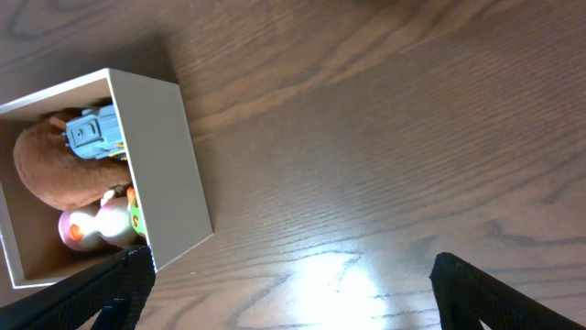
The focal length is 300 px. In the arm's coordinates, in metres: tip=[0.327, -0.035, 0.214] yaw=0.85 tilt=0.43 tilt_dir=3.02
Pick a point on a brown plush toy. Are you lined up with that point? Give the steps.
Brown plush toy: at (70, 180)
Spot straight below the gripper: (345, 180)
Offset right in the image ~ -0.288 m
Offset up in the image ~ -0.003 m
Image right, in the arm's axes = (cos(yaw), sin(yaw)) = (cos(0.85), sin(0.85)) = (0.660, 0.751)
Image up, in the arm's axes = (-sin(yaw), cos(yaw)) = (-0.751, 0.660)
Move = offset right * image right + offset up * image up = -0.288 * (0.660, 0.751) + (-0.003) * (-0.751, 0.660) = (-0.188, -0.218) m
Goal = tip + move = (0.327, -0.035) + (-0.188, -0.218) = (0.139, -0.253) m
Distance to move = sqrt((-0.188)**2 + (-0.218)**2) = 0.288 m
Lined up (within 0.02 m)? 0.288 >= 0.02, so no
